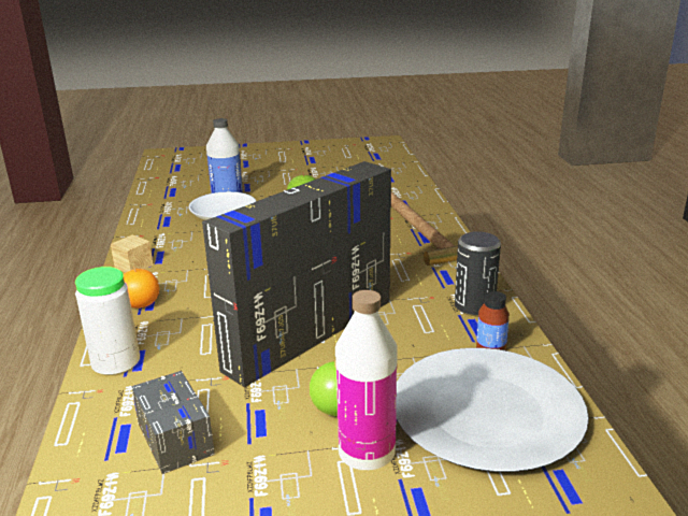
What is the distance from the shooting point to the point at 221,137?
1.508 meters

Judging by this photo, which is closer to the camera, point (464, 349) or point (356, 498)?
point (356, 498)

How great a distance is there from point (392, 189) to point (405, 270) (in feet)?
1.308

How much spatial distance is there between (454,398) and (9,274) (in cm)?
225.6

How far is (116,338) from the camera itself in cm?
97.6

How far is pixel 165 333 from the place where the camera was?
43.20 inches

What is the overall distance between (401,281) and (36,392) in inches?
51.68

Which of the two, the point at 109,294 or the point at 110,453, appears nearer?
the point at 110,453

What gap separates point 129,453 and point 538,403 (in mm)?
517

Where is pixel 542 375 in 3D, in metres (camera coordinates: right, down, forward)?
(0.270, 0.160, 0.959)

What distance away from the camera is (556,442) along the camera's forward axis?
84.2 cm

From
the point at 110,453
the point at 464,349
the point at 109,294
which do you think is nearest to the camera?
the point at 110,453

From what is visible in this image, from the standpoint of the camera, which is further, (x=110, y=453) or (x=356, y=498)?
(x=110, y=453)

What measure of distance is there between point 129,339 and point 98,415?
115 mm

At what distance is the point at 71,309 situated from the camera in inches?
96.79

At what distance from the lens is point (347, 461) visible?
32.75 inches

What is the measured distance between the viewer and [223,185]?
5.058 ft

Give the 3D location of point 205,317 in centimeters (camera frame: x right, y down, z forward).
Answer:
(-22.0, 9.5, 113.7)

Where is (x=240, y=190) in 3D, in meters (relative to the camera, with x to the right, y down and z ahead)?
(-0.229, -0.148, 1.569)

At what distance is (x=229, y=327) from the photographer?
37.08 inches

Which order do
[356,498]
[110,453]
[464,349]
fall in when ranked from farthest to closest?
[464,349]
[110,453]
[356,498]

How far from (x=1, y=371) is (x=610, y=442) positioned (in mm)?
1860

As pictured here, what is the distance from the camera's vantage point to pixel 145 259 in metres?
1.289
